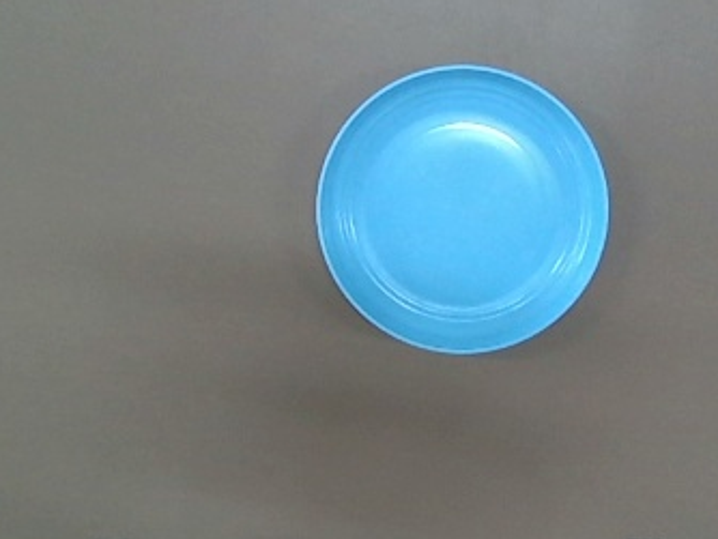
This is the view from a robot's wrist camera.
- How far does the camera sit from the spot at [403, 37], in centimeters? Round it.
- 57 cm.
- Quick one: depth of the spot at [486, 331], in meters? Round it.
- 0.58 m.
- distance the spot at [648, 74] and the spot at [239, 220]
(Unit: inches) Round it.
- 12 in.
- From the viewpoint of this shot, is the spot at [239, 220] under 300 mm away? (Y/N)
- N.
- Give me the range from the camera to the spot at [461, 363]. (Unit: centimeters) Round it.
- 61 cm.
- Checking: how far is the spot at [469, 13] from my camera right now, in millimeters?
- 558 mm.
